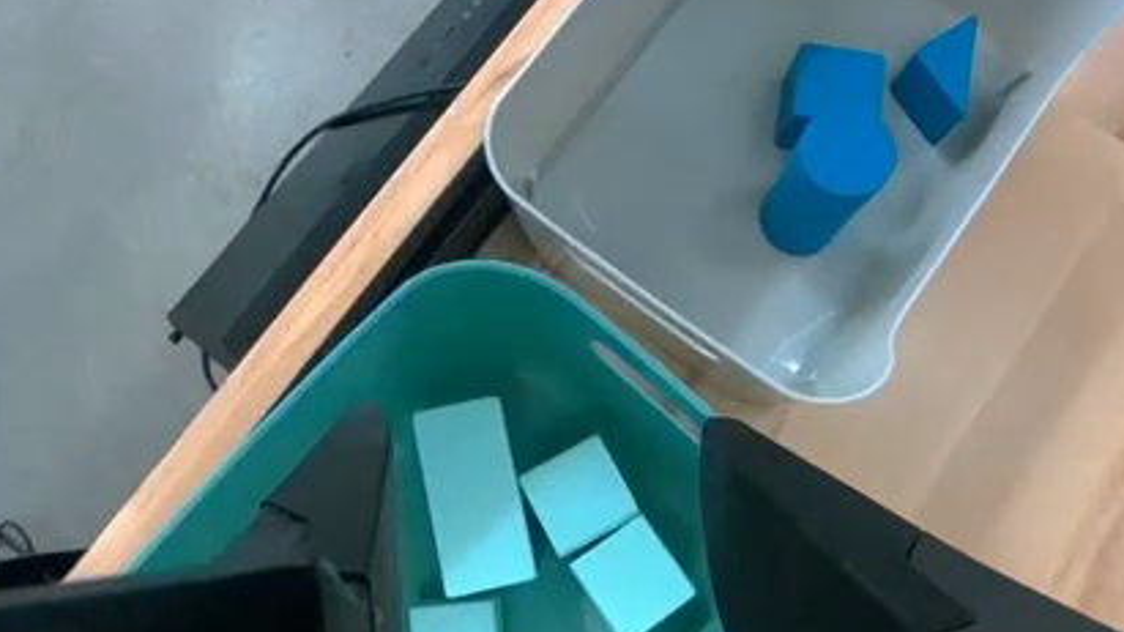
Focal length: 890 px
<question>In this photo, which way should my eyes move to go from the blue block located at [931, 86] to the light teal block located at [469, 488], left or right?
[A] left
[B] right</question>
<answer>[A] left</answer>
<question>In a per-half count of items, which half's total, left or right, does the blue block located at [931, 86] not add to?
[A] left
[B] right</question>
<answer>[A] left</answer>
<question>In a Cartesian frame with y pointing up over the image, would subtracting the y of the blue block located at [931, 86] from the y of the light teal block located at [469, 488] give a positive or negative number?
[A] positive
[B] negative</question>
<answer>[B] negative</answer>
